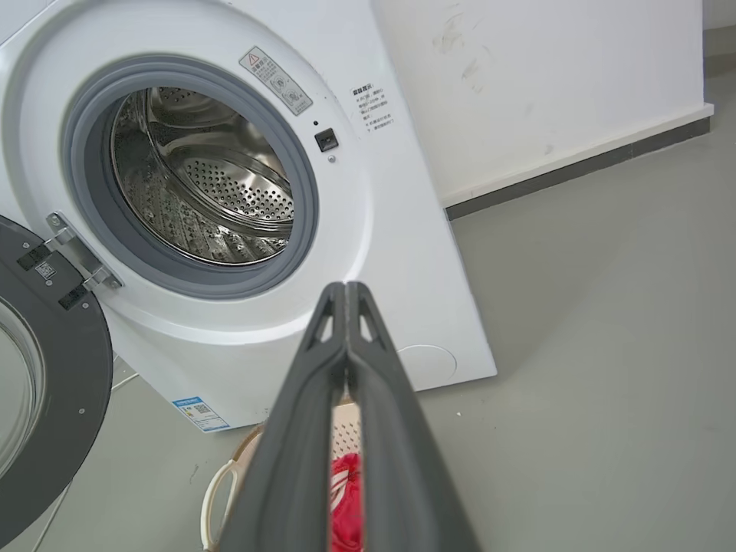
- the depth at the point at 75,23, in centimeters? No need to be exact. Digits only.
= 37
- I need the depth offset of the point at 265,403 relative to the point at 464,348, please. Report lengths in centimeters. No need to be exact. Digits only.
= 11
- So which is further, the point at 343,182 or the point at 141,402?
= point at 141,402
